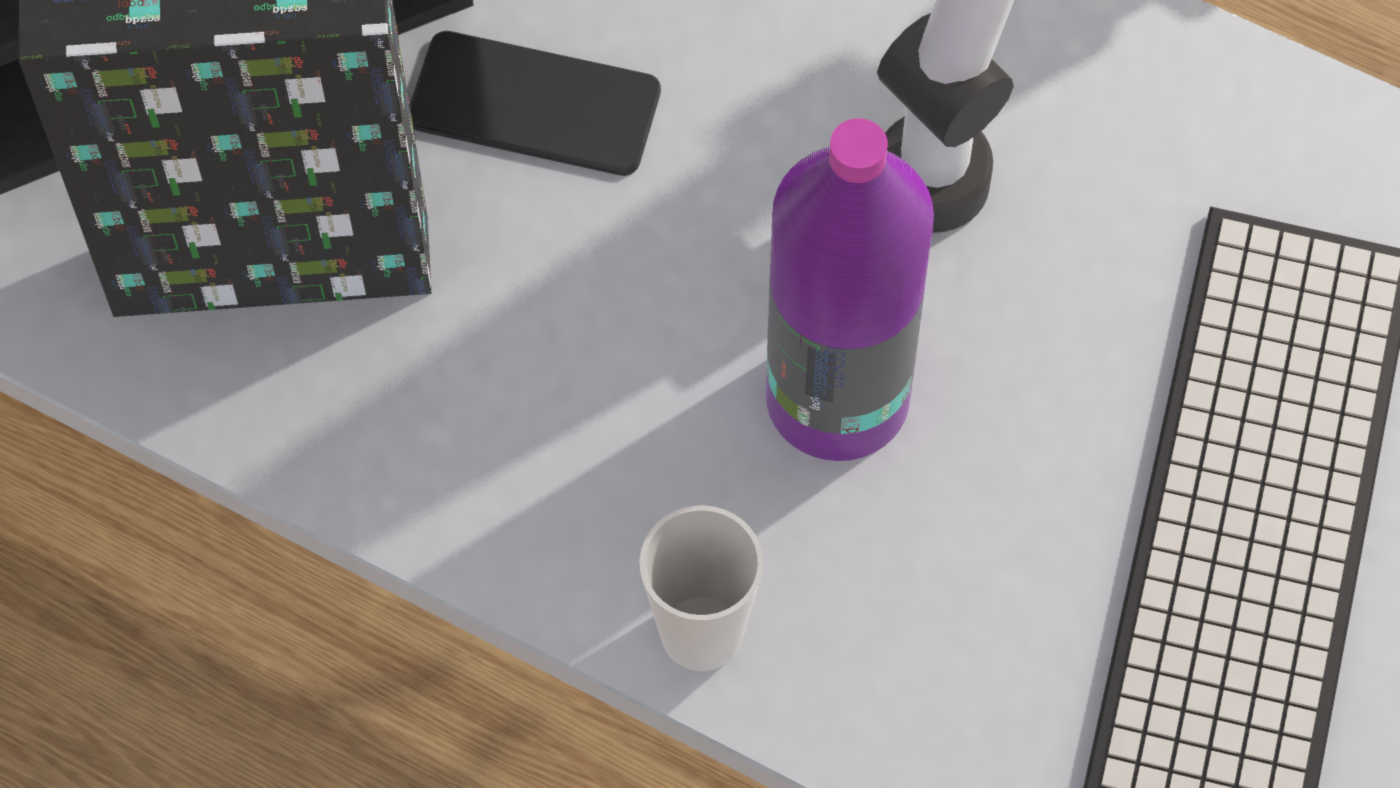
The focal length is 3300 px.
- Say the depth of the bottle at (846,294). Give it in feet. Digits only.
= 5.9
- What distance separates the cup at (701,581) from the camera? Give it in feet. Digits only.
= 6.3
- Distance of the spot at (15,73) from the lens? Give it in feet. Digits only.
= 6.8
- If I'm looking through this camera, how far away is the spot at (1399,283)? Give it in feet. Digits only.
= 6.6
- How far is the keyboard at (1253,513) from me, looking through this camera? Give it in feet. Digits only.
= 6.4
- How far away from the viewer does the spot at (1155,603) sit? Give it in feet. Digits only.
= 6.3
- what is distance of the spot at (611,320) to the camera
Give it in feet. Digits only.
= 6.7
